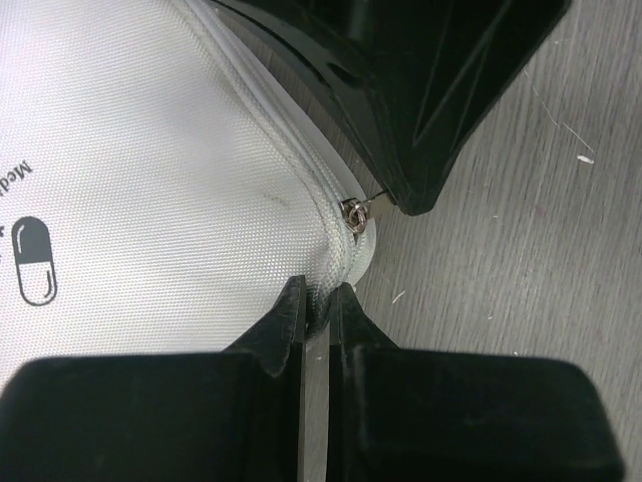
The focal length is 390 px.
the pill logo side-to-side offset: 14cm to the left
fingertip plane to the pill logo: 4cm
